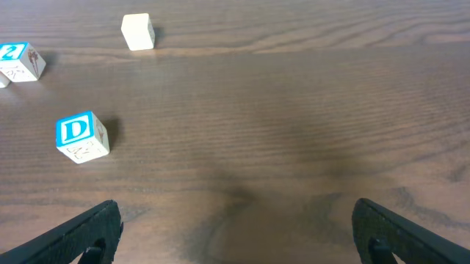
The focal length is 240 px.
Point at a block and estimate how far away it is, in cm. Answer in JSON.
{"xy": [82, 143], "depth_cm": 19.4}
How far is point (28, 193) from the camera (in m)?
0.198
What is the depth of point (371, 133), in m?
0.228
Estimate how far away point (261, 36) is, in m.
0.310
